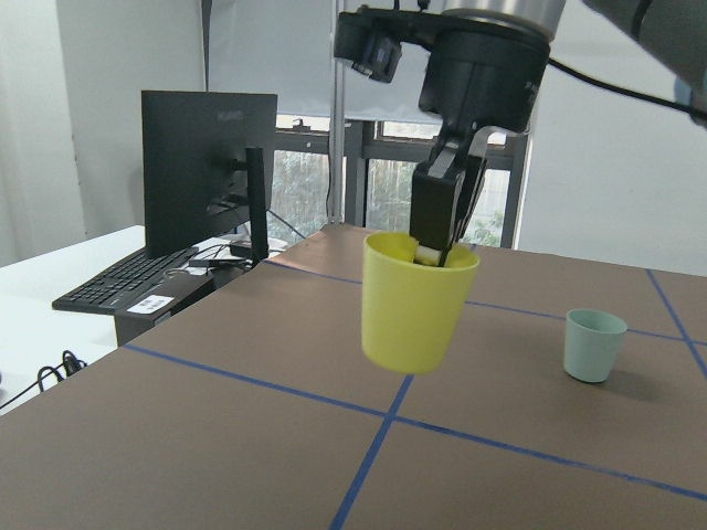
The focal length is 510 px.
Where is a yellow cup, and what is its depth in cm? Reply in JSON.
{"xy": [413, 303], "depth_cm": 35.1}
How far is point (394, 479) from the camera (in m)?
0.51
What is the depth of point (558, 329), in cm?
86.2
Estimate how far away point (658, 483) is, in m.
0.53
